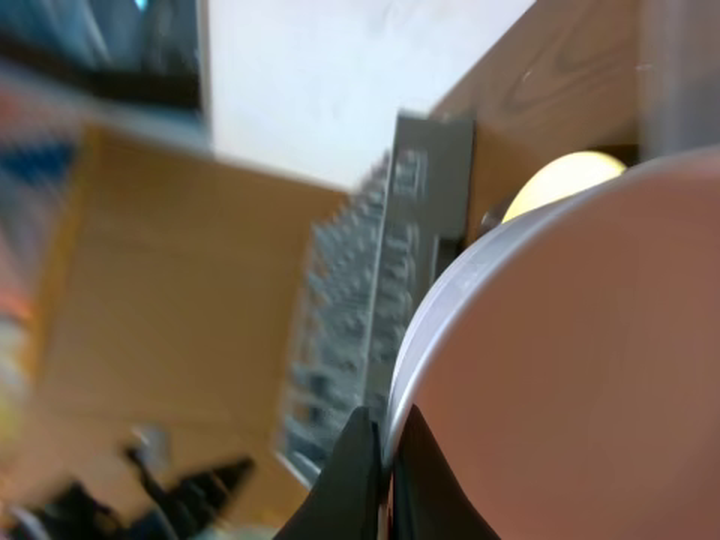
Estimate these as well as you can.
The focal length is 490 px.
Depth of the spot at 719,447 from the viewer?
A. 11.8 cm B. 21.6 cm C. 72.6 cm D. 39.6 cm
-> A. 11.8 cm
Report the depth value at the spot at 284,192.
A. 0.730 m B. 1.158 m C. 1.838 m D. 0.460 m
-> B. 1.158 m
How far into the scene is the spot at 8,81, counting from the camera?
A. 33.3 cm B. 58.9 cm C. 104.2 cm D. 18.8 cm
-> C. 104.2 cm
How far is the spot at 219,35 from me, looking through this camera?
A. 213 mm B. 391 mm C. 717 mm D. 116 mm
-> C. 717 mm
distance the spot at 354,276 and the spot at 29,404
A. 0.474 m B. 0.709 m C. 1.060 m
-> B. 0.709 m
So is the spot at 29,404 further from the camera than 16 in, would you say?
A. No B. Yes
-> B. Yes
